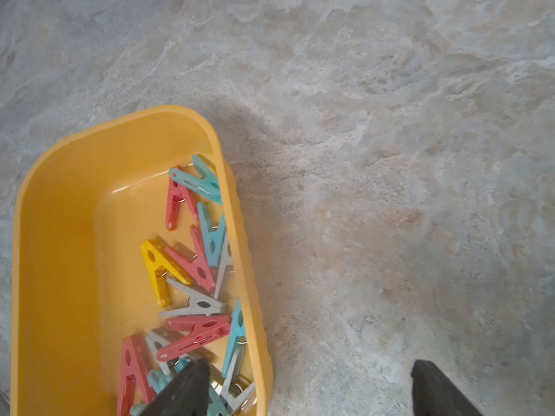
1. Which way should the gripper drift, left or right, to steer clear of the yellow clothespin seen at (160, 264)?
Right.
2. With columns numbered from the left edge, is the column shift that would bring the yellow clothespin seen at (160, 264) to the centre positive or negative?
Positive.
